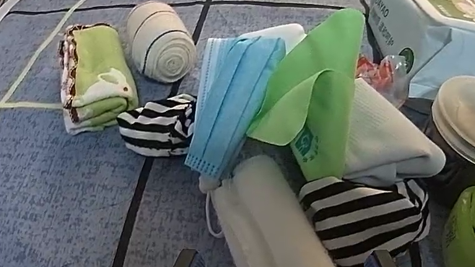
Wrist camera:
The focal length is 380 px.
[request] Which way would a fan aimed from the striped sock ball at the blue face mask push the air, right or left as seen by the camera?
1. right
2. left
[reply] 2. left
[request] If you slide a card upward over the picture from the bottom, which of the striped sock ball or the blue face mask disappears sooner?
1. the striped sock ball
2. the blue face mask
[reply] 1. the striped sock ball
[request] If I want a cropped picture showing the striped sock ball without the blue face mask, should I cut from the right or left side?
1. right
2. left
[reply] 2. left
